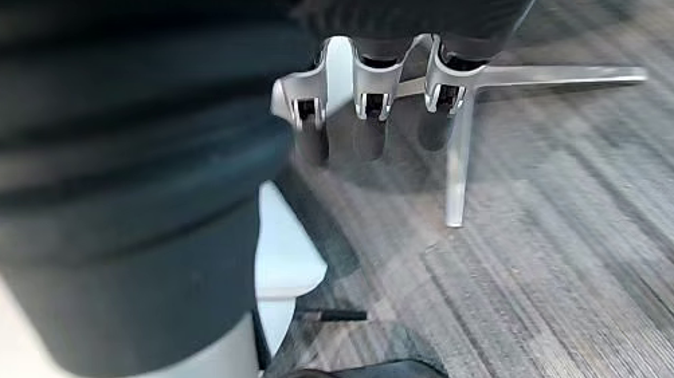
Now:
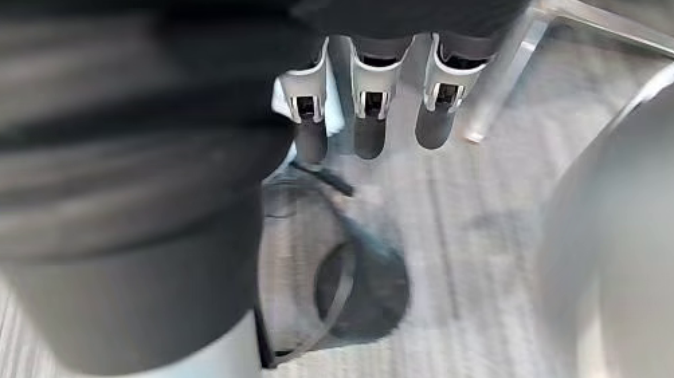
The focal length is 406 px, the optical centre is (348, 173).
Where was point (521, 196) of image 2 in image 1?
[527, 267]
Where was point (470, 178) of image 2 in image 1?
[471, 264]
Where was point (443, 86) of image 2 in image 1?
on the gripper
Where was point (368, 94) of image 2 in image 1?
on the gripper
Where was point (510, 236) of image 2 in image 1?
[535, 314]
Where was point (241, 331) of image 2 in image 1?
on the gripper
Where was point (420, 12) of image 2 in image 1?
on the gripper
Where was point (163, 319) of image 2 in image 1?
on the gripper
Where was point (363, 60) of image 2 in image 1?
on the gripper
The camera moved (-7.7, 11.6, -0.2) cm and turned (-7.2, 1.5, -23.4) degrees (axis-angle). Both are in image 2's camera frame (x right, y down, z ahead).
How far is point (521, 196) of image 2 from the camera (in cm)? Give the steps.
Same point in image 1: (527, 267)
Lens distortion: small
With the camera's turn undone = (527, 267) rotated by (7.2, -1.5, 23.4) degrees = (470, 273)
Disparity in y = 273 - 196 = 77 px
Pixels from centre = 273 - 173 = 100 px
Depth = (focal length * move down - pixels from centre * move ahead) / disparity = (406 * 11.6 - 100 * (-0.2)) / 77 = (4709.6 - (-20)) / 77 = 4729.6 / 77 = 61.4 cm
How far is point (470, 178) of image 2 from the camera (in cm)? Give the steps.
Same point in image 1: (471, 264)
Lens distortion: small
With the camera's turn undone = (471, 264) rotated by (7.2, -1.5, 23.4) degrees = (422, 250)
Disparity in y = 250 - 178 = 72 px
Pixels from centre = 250 - 173 = 77 px
Depth = (focal length * move down - pixels from centre * move ahead) / disparity = (406 * 11.6 - 77 * (-0.2)) / 72 = (4709.6 - (-15.4)) / 72 = 4725 / 72 = 65.6 cm
